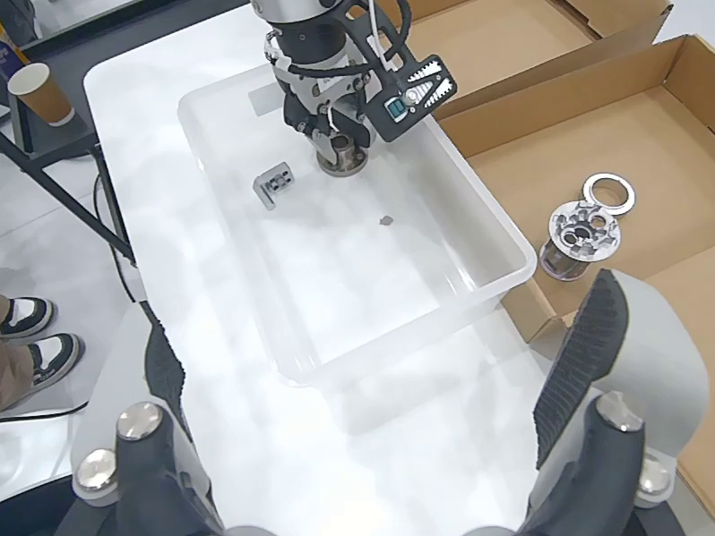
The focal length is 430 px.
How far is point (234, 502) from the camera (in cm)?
32.0
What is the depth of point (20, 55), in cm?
93.2
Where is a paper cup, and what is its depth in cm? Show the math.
Pixel: (33, 85)
Endpoints: (22, 68), (56, 125)
Span in the image = √((56 − 22)² + (125 − 68)²) = 66 px
Actual span ≈ 14.7 cm
Distance from the camera = focal length × actual span ÷ span in the image = 430 × 14.7 ÷ 66 = 95.8 cm
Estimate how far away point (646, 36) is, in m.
0.488
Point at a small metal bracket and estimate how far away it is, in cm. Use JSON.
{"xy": [277, 177], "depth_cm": 44.2}
